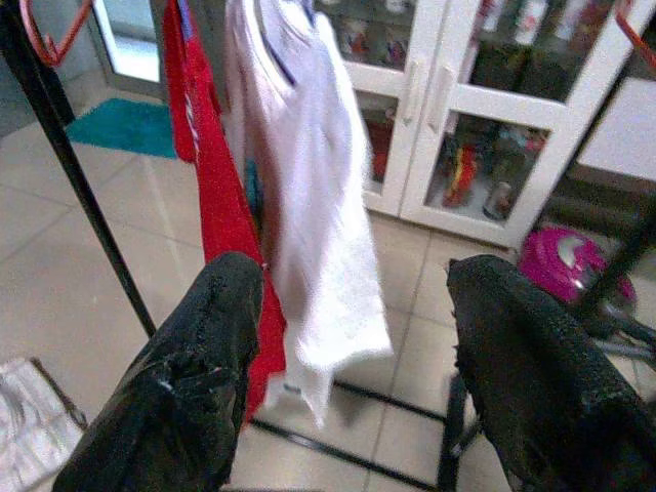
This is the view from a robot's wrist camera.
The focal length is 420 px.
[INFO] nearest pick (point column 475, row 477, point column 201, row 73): point column 201, row 73
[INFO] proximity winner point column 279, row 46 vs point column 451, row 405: point column 279, row 46
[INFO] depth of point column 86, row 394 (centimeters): 90.4
